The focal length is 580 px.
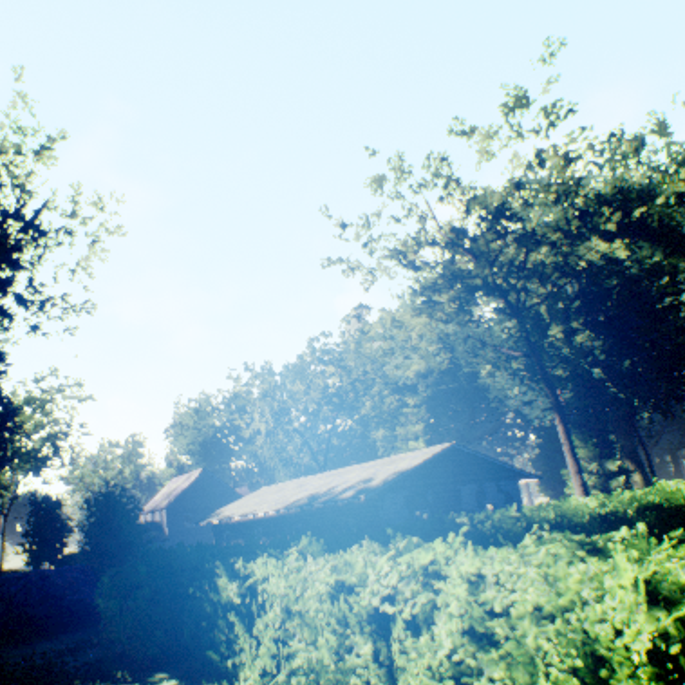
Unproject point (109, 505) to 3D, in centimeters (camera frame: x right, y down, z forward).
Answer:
(-928, 652, 2163)

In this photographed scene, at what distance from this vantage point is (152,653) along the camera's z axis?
12.0 metres

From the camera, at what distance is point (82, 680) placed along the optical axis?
11137 millimetres

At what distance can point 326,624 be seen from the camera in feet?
27.3

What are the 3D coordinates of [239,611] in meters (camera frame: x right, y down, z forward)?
(-1.95, 5.09, 10.34)

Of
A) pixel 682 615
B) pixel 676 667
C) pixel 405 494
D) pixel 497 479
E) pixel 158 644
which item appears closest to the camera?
pixel 682 615

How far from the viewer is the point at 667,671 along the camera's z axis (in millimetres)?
5267

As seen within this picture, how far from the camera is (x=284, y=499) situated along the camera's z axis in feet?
114

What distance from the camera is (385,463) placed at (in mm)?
32634

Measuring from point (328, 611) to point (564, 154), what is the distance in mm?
30600

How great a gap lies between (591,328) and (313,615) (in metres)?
64.3

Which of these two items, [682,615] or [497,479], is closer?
[682,615]

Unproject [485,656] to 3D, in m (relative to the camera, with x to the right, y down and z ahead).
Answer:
(1.36, 3.07, 5.56)

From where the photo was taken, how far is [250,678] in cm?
946

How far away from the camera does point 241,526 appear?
38475mm

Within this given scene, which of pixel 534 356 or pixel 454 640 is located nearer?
pixel 454 640

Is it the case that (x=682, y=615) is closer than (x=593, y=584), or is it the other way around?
(x=682, y=615)

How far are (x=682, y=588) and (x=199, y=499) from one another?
66953 millimetres

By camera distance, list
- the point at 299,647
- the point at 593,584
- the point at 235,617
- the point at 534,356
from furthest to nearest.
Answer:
1. the point at 534,356
2. the point at 235,617
3. the point at 299,647
4. the point at 593,584

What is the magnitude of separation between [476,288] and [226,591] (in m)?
29.4

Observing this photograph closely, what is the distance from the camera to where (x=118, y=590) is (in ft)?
40.8

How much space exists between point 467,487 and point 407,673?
24816 mm

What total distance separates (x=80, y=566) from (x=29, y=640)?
13.5 feet
